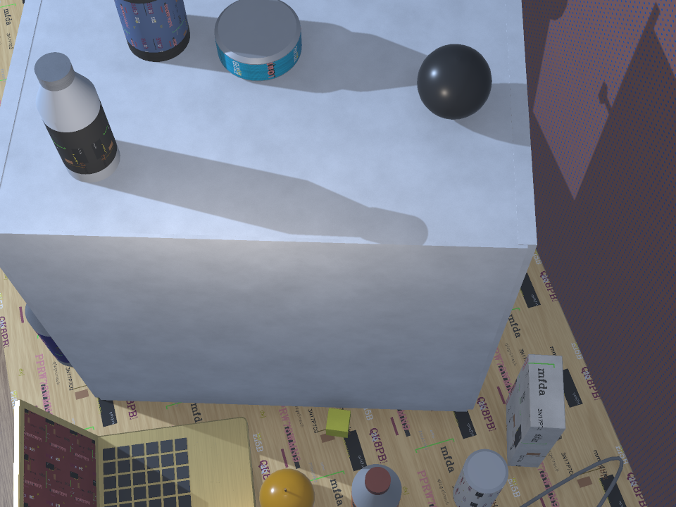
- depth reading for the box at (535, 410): 1.123 m
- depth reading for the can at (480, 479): 1.134 m
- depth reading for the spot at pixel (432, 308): 1.002 m
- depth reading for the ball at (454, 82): 0.879 m
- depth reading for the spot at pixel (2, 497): 1.906 m
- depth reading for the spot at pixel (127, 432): 1.300 m
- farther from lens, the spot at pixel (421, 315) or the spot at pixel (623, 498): the spot at pixel (623, 498)
